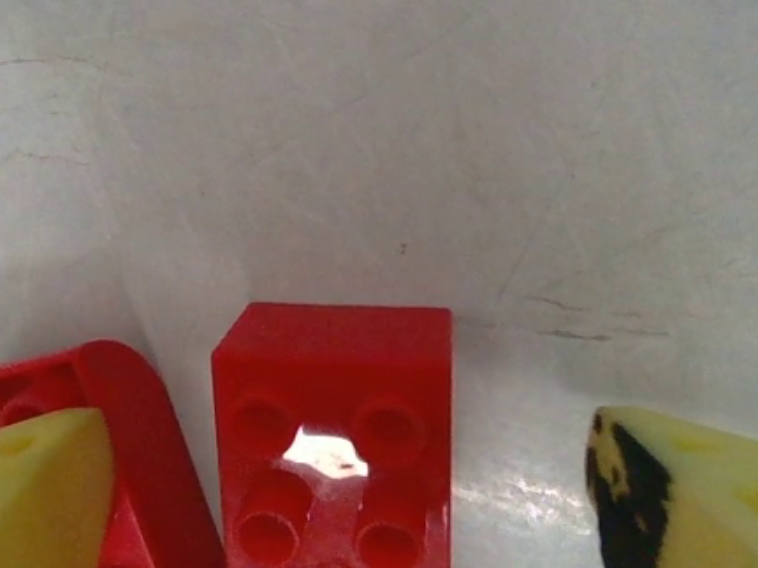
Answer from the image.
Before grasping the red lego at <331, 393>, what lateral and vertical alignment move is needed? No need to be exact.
Left by 0.00 m, then up by 0.01 m
